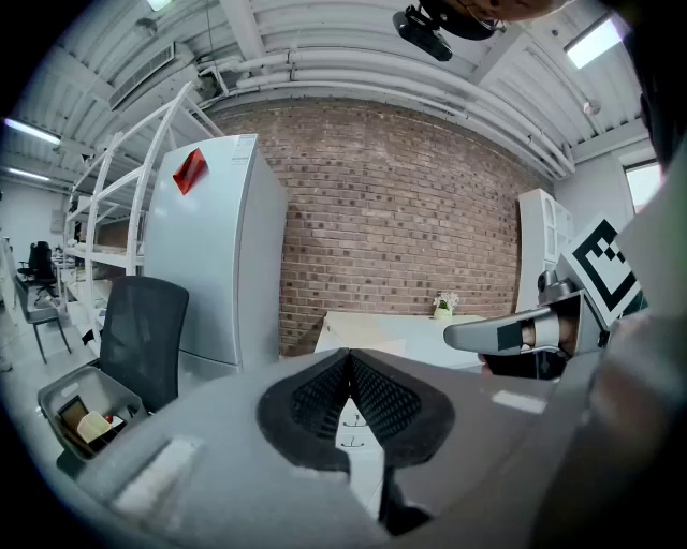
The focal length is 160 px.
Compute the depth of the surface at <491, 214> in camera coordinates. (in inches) approx. 43.2 inches
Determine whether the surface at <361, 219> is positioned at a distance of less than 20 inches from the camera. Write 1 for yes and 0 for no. 0
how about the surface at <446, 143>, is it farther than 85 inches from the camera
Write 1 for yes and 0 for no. 0
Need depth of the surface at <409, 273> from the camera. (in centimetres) approx. 108.6 centimetres
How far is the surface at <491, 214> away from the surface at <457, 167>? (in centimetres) approx. 50.8 centimetres
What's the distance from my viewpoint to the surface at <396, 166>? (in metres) approx. 1.038 metres
